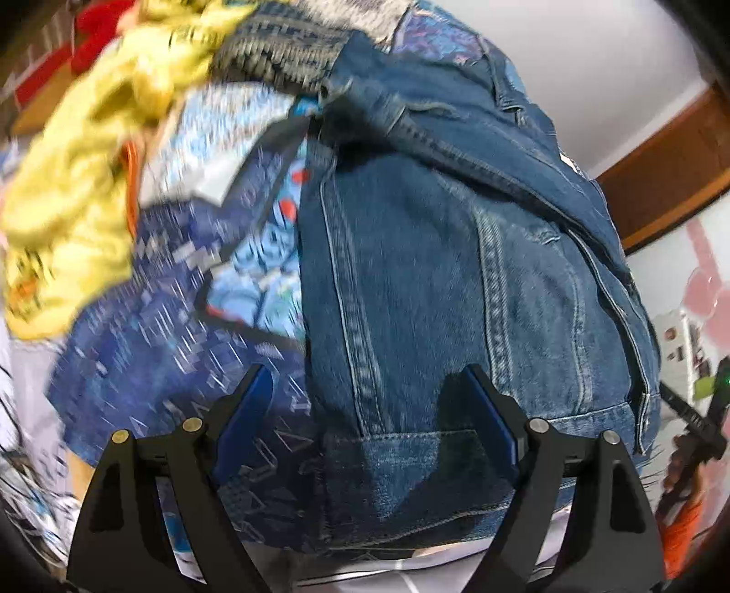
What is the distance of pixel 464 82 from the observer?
276 millimetres

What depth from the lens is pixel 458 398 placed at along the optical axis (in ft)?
0.368

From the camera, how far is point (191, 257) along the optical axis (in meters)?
0.141

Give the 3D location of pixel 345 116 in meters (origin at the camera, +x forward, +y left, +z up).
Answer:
(0.153, 0.013, 0.114)

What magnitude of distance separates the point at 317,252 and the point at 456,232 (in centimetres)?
8.0

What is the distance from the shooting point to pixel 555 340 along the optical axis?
0.125 metres

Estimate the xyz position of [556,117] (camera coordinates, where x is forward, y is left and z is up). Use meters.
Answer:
(1.296, -1.306, 1.214)

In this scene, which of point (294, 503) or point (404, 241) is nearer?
point (294, 503)

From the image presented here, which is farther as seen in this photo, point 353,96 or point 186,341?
point 353,96

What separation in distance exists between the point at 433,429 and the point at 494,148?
0.213 m

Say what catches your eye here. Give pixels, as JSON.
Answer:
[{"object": "crumpled yellow fleece garment", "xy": [78, 192]}]

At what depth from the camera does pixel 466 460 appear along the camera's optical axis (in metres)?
0.097

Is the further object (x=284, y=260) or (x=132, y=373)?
(x=284, y=260)

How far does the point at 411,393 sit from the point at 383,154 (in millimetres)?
154

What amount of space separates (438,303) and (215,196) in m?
0.164

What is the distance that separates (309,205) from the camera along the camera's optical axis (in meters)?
0.185

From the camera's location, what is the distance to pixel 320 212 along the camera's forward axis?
17.7cm

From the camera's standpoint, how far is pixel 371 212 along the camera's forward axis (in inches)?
6.60
